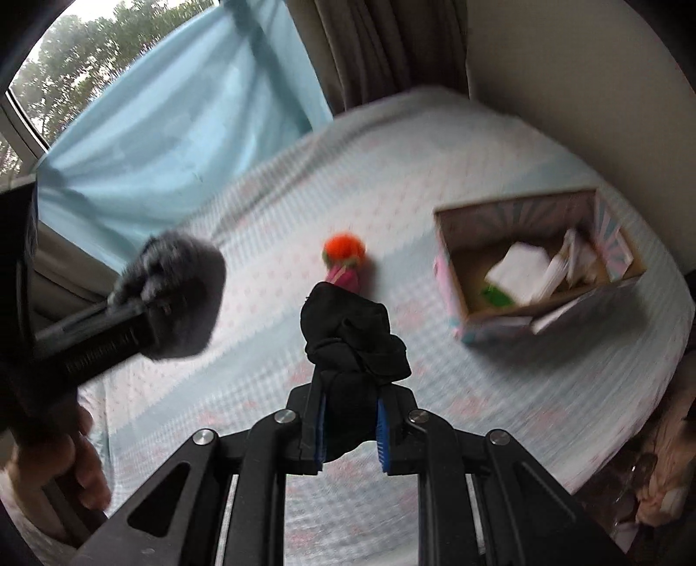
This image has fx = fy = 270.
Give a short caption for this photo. Gripper lifting black fabric near an open box
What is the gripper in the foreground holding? It is holding a bunched-up piece of black fabric.
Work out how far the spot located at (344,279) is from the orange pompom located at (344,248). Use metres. 0.050
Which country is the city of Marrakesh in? Marrakesh is in Morocco.
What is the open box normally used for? Storing or carrying small items
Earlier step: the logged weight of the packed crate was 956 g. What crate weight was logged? The logged crate weight was 956 g.
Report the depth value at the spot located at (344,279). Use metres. 0.405
